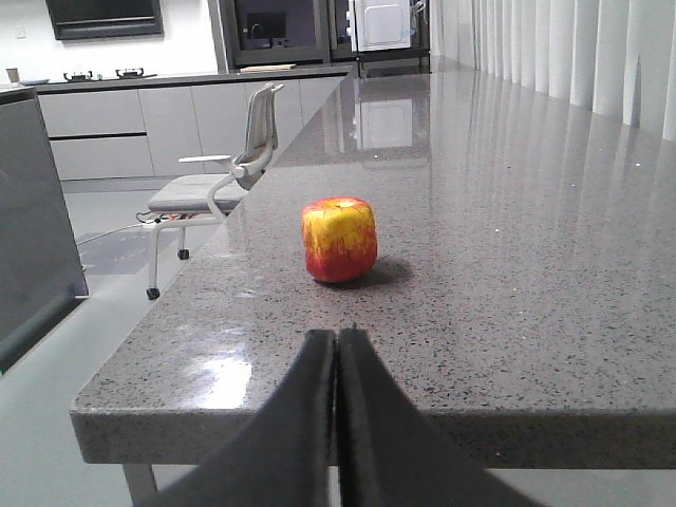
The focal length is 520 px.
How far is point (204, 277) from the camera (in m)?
0.48
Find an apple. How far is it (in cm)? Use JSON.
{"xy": [339, 224], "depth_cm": 42.0}
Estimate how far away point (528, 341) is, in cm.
34.6
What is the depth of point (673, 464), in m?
0.28
